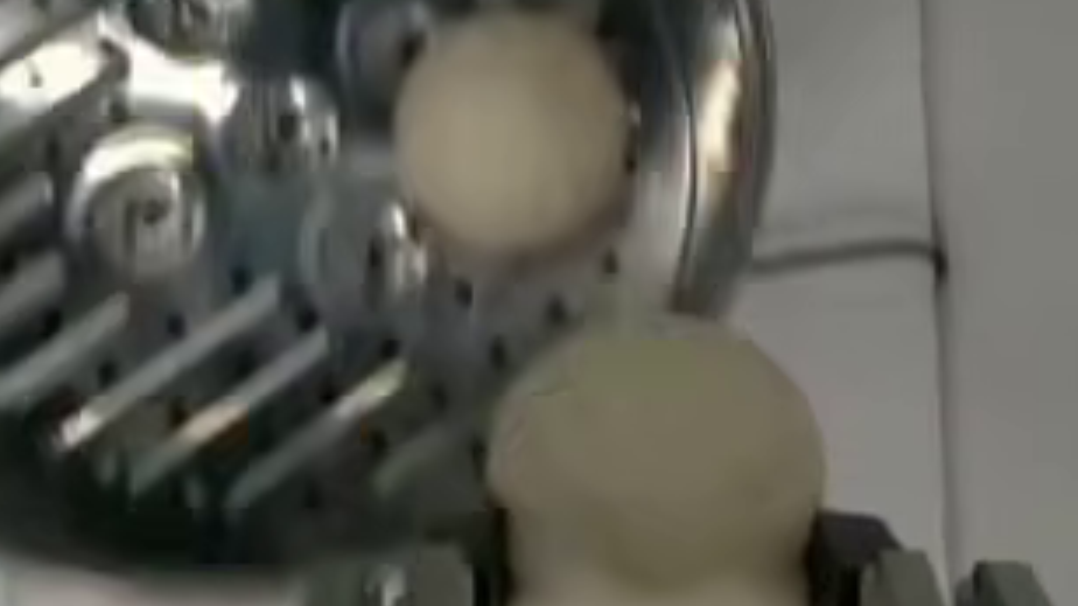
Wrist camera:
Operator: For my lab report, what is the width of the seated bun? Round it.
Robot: about 8 centimeters
